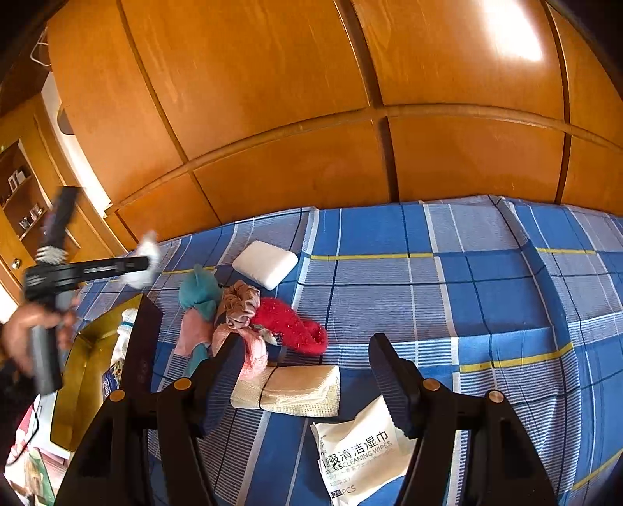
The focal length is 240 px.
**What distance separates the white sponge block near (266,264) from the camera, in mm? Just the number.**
316

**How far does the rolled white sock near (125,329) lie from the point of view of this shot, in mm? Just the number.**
285

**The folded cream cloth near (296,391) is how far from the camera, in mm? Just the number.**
168

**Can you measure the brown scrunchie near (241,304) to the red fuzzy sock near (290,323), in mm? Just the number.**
51

